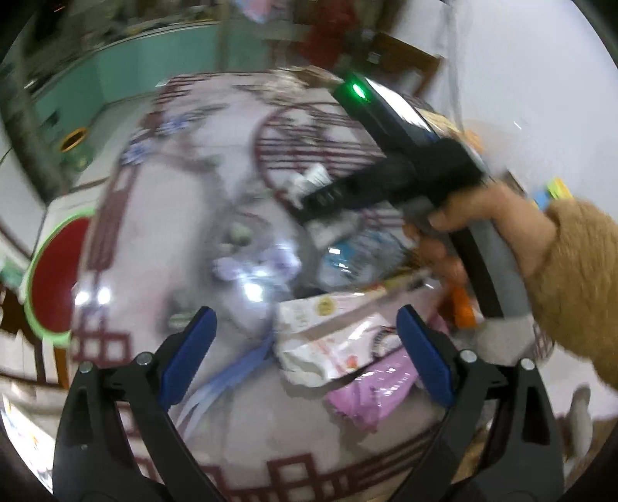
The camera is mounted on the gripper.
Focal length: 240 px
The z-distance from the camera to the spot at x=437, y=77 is 62.1cm.
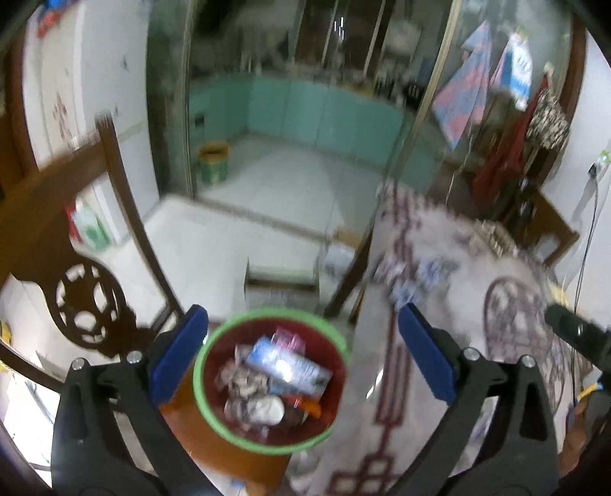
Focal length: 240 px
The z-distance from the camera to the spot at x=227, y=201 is 160.6cm.
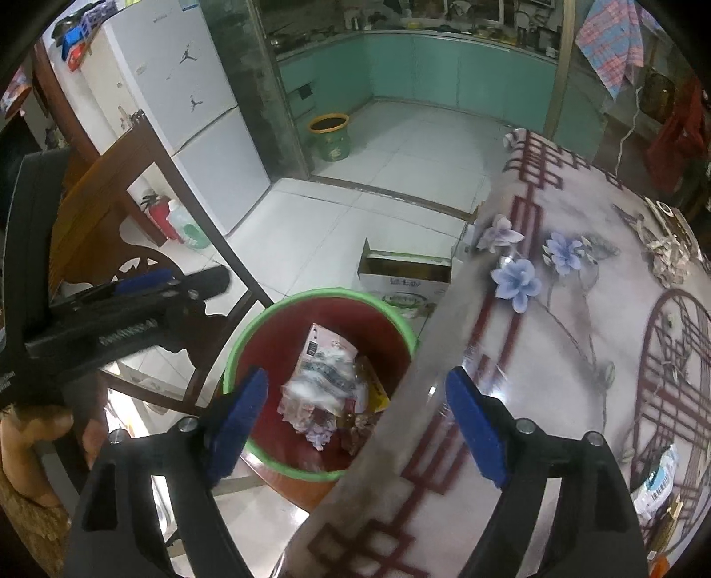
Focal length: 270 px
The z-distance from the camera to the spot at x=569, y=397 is 18.4cm.
